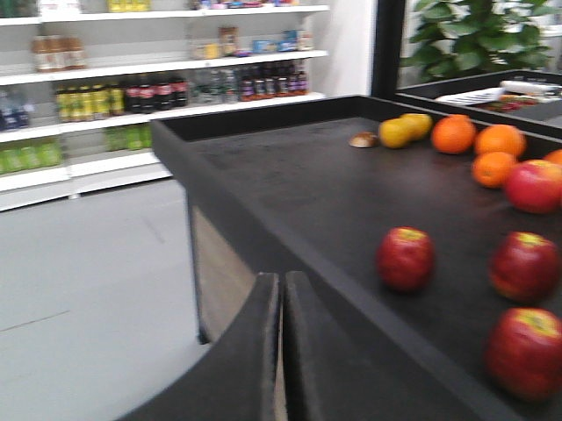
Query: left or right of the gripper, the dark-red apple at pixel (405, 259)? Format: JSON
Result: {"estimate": "right"}
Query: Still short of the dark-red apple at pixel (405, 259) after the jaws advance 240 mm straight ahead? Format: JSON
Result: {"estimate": true}
